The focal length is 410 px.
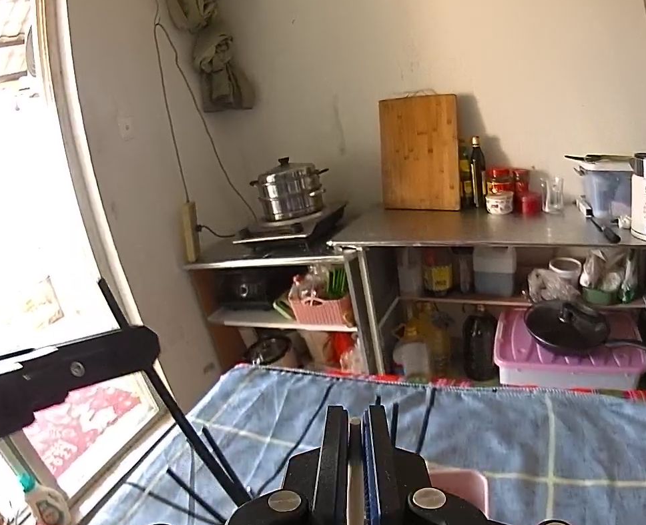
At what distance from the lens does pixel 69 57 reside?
1.113 m

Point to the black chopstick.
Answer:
(173, 402)

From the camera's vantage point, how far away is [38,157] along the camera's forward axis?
1.817 m

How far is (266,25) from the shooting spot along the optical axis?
1608 millimetres

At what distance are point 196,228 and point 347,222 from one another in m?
0.617

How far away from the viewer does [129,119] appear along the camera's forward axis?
1.359 metres

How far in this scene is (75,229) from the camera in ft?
4.409

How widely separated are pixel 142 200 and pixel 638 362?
5.912 ft

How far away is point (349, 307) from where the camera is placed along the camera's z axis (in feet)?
4.565

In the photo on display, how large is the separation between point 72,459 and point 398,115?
2.036 meters

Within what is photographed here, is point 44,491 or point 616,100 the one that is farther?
point 616,100

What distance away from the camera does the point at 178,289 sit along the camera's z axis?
1580mm

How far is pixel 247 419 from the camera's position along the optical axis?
58.8cm

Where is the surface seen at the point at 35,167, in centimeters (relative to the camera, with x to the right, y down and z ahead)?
(-163.5, -59.9, 188.5)

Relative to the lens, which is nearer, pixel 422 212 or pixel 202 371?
pixel 422 212

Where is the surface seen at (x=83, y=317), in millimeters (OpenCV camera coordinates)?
(-2201, 436, 3291)

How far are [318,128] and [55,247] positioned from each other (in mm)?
2734

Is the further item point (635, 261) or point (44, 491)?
point (635, 261)
